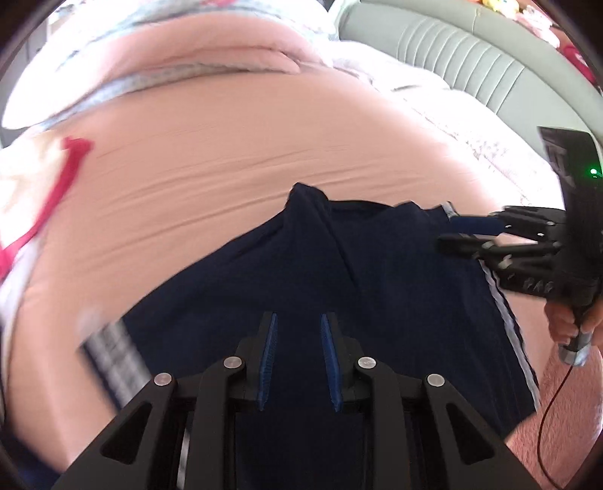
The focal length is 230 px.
The navy shorts at (377, 294) and the pink bed sheet at (226, 158): which of them is farther from the lens?
The pink bed sheet
Does the gap between the lens and the spot at (149, 233) exceed 30 cm? Return a boolean.
False
What's the distance between the navy shorts at (377, 294) and the pink bed sheet at (226, 158)? Roughly is fine.
23 cm
